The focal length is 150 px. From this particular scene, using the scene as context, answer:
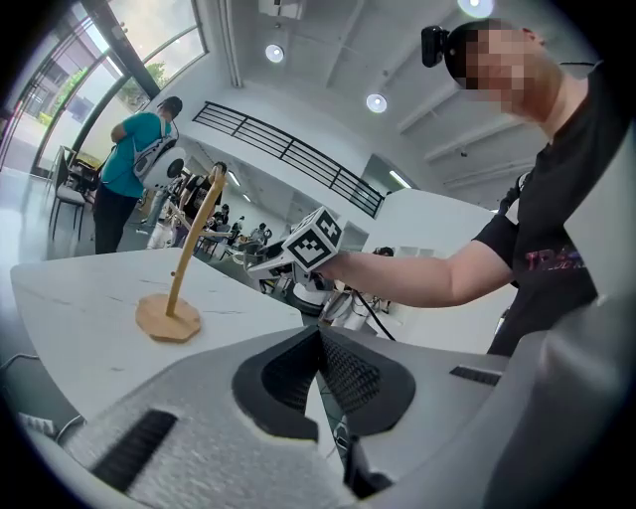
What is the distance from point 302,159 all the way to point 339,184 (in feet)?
3.95

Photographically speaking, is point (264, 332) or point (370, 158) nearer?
point (264, 332)

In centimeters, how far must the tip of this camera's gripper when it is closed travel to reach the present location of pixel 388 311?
259.9

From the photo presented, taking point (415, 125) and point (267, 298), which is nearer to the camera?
point (267, 298)

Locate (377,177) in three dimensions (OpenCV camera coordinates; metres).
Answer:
(1.889, -2.422, 4.335)

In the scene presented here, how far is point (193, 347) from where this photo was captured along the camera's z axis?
0.23 meters

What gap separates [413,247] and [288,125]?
4.25 meters

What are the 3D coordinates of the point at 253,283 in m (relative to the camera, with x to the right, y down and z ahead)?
(-0.500, 0.241, 1.108)

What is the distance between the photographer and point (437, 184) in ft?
14.77

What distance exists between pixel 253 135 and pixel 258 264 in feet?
15.06

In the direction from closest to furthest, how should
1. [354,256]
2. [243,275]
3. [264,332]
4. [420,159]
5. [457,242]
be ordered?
1. [354,256]
2. [264,332]
3. [243,275]
4. [457,242]
5. [420,159]

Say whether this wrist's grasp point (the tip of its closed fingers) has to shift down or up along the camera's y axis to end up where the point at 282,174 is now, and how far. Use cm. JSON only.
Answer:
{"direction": "up", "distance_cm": 205.4}

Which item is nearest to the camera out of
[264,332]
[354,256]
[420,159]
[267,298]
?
[354,256]

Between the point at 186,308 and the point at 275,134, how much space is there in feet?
14.94

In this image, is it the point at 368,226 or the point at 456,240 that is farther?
the point at 368,226

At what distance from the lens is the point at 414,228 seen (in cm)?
257.4

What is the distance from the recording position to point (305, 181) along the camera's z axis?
3.67m

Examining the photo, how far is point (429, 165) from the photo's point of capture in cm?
424.9

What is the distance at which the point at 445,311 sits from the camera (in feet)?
4.76

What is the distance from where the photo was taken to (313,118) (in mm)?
3408

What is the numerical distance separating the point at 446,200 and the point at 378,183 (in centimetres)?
264.4

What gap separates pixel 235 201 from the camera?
4.72 meters

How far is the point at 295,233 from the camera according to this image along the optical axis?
22.9cm

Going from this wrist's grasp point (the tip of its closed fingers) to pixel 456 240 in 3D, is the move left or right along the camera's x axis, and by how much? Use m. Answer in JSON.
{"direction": "right", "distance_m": 1.962}

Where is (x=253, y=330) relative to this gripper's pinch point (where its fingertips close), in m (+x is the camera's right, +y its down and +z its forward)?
(-0.202, 0.182, 0.297)

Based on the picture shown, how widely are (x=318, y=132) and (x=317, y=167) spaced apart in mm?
1098

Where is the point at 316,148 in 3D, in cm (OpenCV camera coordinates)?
(-4.1, -284.1, 360.6)
